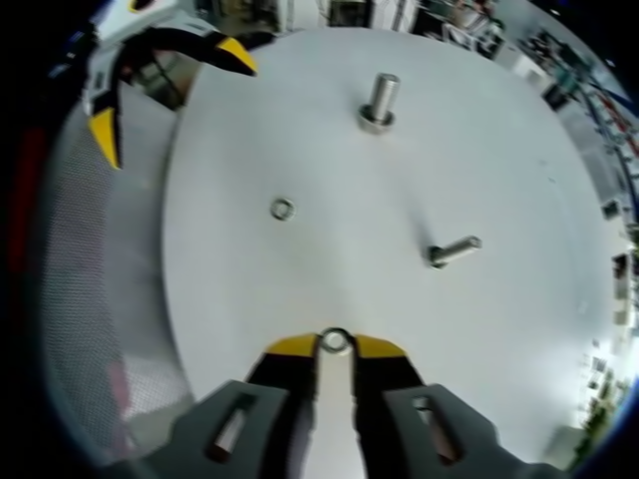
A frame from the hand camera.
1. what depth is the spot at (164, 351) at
13.5 cm.
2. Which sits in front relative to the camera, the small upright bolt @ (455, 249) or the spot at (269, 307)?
The small upright bolt @ (455, 249).
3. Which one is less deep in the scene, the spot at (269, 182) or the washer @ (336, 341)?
The washer @ (336, 341).
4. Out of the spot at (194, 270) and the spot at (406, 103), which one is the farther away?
The spot at (406, 103).
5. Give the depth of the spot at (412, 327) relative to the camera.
15.0 cm.
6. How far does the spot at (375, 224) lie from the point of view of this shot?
17.0 cm.
